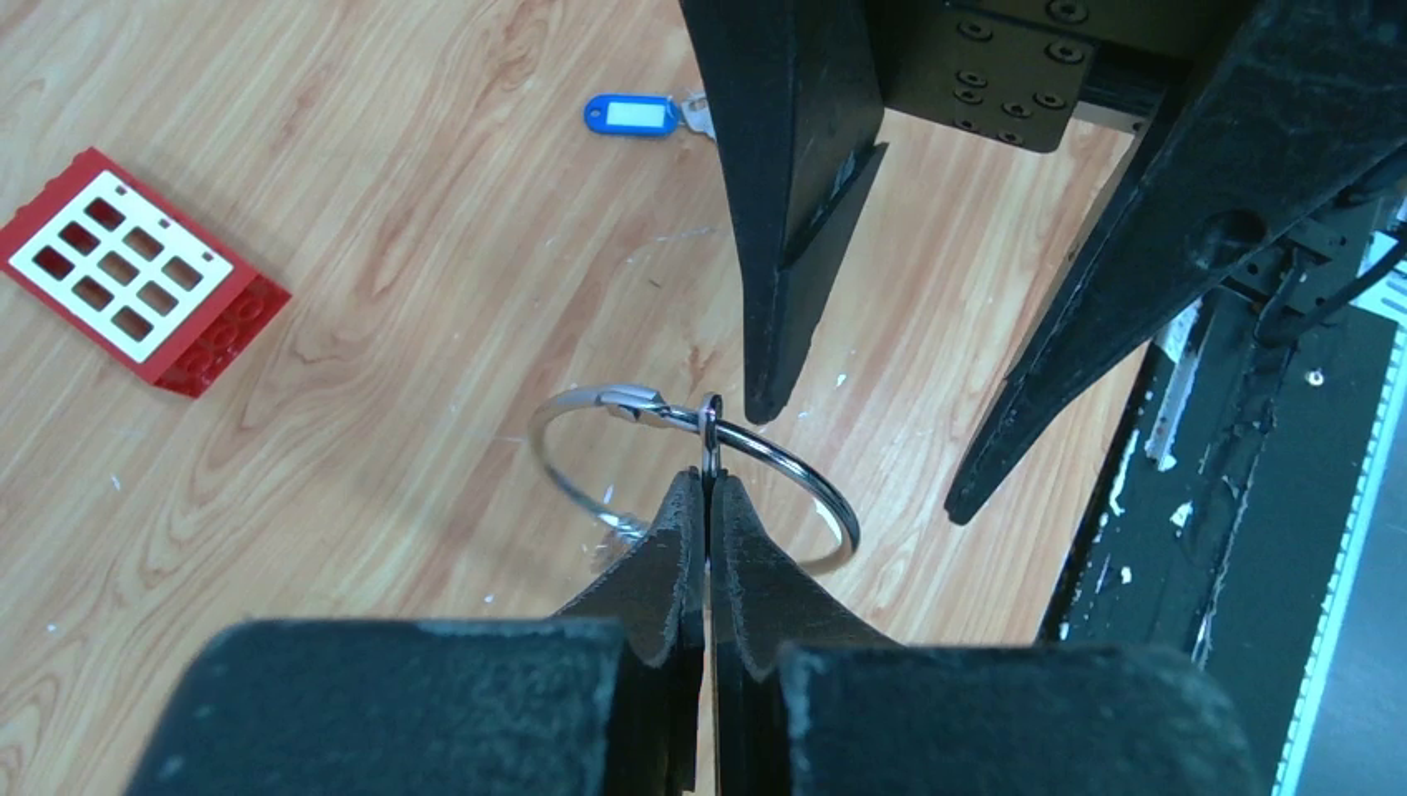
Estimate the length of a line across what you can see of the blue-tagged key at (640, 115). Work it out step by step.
Actual size ≈ 5.0 cm
Endpoints: (583, 113), (680, 117)
Size in pixels = √((680 - 583)² + (117 - 113)²) = 97 px
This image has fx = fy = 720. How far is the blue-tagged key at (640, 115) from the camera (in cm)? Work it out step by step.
Depth = focal length · actual size / size in pixels = 720 · 5.0 / 97 = 37.1 cm
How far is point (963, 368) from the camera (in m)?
0.361
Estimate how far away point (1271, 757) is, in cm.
33.4
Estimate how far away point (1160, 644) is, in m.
0.343
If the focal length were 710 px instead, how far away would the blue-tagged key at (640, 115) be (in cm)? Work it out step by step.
Depth = focal length · actual size / size in pixels = 710 · 5.0 / 97 = 36.6 cm
